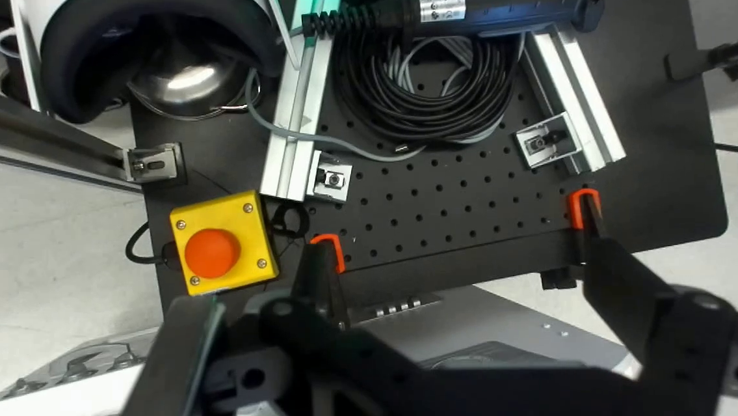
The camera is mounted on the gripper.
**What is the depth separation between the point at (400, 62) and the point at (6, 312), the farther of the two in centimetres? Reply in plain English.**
63.6 centimetres behind.

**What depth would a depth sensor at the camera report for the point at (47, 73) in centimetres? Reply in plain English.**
It's about 32.5 centimetres away.

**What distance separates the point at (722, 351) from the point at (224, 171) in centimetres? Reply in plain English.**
Close to 43.1 centimetres.

